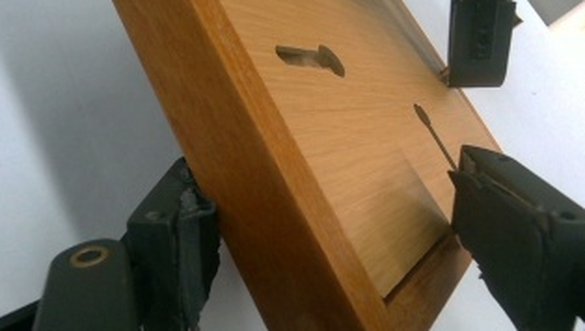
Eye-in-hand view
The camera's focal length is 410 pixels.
<question>How far is the board @ 313,106 to the surface at 218,231?</question>
<answer>3.1 centimetres.</answer>
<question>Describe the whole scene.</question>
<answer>A brown wooden object with a raised border and cut-out slots in its flat panel lies diagonally across the view, against a pale background. Dark gripper parts reach in from the left and right edges, and another dark piece is visible near the top right.</answer>
<question>Looking at this photo, what's the depth of the board @ 313,106?</question>
<answer>8.3 centimetres.</answer>
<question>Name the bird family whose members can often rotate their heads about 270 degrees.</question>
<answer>Owls can turn their heads about 270 degrees.</answer>
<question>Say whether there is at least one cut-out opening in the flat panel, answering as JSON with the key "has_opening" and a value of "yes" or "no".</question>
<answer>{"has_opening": "yes"}</answer>
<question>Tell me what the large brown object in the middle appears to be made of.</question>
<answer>It appears to be made of wood, with a visible grain.</answer>
